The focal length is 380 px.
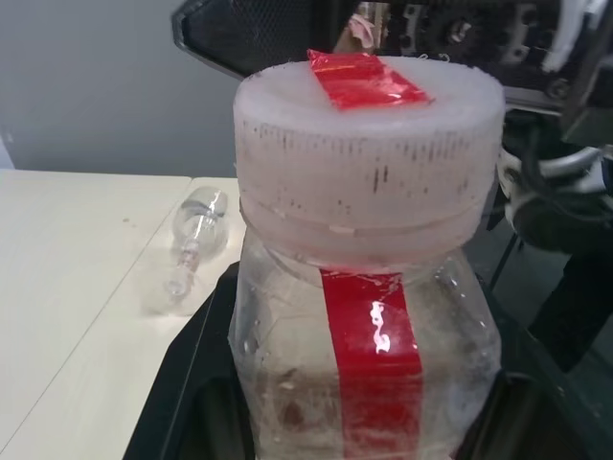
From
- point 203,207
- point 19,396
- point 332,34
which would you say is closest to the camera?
point 332,34

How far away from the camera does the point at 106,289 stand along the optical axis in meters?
0.422

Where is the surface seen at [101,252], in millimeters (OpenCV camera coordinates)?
(-263, 25, 478)

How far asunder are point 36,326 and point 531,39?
459 mm

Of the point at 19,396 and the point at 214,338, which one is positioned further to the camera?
the point at 19,396

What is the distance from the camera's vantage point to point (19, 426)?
29.4 centimetres

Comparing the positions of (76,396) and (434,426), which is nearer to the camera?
(434,426)

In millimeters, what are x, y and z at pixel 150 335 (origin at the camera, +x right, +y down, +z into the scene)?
(-154, 102, 370)

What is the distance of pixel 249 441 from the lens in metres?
0.064

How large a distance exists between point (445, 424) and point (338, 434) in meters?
0.017

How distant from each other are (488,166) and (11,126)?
2.943 feet

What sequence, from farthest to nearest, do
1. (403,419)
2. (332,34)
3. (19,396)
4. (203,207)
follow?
(203,207) > (19,396) > (332,34) > (403,419)

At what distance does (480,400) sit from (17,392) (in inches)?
15.46

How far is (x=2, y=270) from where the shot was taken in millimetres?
451

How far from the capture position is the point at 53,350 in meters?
0.354

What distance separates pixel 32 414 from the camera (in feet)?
0.993

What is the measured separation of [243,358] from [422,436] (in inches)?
1.25

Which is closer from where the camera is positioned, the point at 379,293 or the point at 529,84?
the point at 379,293

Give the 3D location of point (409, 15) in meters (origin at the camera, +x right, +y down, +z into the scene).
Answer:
(0.033, -0.070, 0.122)

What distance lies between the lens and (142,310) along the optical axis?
15.58 inches

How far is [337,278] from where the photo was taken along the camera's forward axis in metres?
0.061

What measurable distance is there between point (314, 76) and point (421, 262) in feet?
0.122

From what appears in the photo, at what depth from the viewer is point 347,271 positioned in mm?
60
